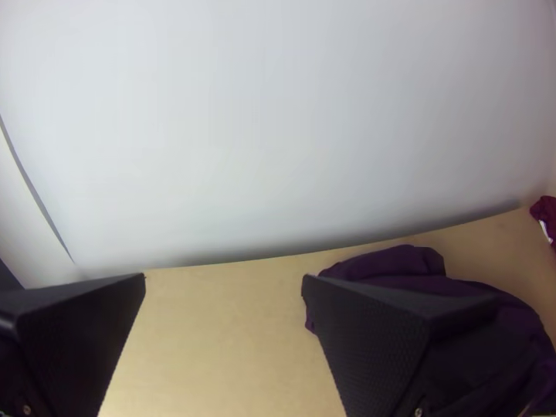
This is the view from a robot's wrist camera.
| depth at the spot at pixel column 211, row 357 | 0.366 m |
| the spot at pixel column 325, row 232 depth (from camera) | 0.661 m |
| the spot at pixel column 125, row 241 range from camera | 0.655 m |
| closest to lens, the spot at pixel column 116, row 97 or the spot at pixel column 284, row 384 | the spot at pixel column 284, row 384 |
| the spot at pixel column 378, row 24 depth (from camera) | 0.405 m |
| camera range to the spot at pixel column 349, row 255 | 0.523 m |
